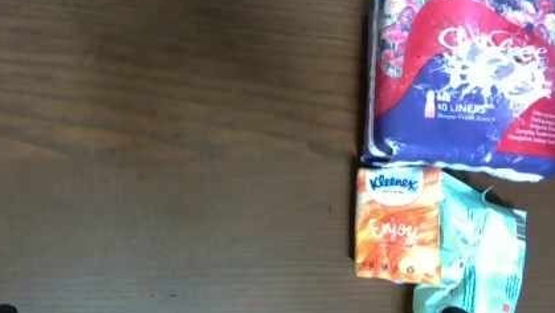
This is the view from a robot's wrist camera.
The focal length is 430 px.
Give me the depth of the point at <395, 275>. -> I'd estimate 285 millimeters.
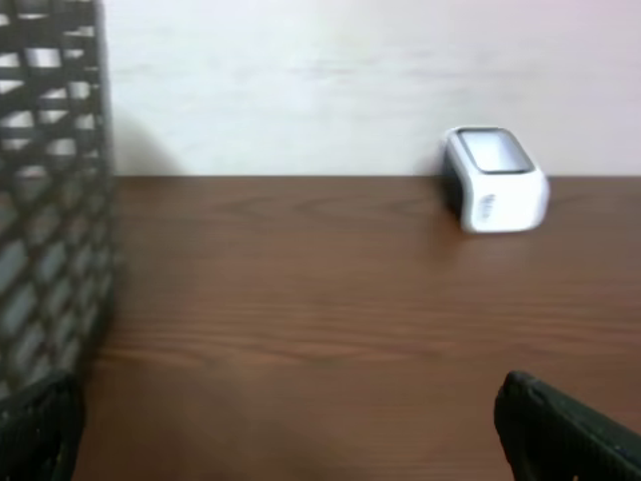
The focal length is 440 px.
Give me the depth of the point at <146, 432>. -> I'd estimate 267 millimeters.
